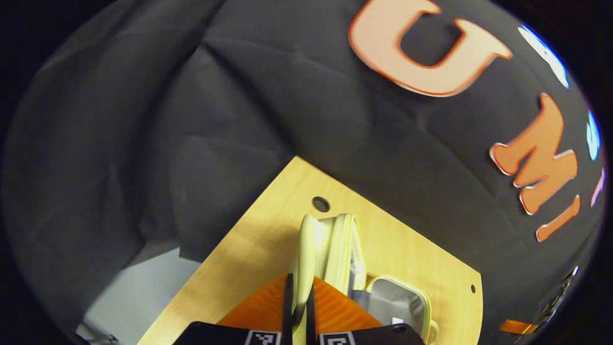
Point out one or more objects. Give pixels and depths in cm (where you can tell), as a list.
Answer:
- desk (252,250): 38.1 cm
- lid (342,244)

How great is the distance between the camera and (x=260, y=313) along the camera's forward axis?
7.5 cm

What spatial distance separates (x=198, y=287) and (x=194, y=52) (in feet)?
2.233

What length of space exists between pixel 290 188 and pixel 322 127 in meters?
0.224

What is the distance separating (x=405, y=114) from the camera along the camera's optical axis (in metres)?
0.447

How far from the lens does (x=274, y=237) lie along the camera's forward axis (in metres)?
0.432

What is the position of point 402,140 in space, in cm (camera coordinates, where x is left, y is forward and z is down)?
(-25.6, 49.4, -10.2)

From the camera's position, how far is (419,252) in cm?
61.2

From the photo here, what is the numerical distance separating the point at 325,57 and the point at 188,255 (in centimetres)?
135.0

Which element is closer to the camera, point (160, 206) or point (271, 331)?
point (271, 331)

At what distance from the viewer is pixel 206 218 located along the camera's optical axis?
0.854 metres

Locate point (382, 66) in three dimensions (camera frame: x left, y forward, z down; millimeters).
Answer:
(-180, 398, -291)

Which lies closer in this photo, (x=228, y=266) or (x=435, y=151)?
(x=228, y=266)

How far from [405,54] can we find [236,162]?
0.675 metres

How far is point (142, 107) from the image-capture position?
1.322ft

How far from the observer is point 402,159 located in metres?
0.528

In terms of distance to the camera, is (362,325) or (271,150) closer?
(362,325)

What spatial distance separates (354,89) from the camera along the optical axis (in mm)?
476
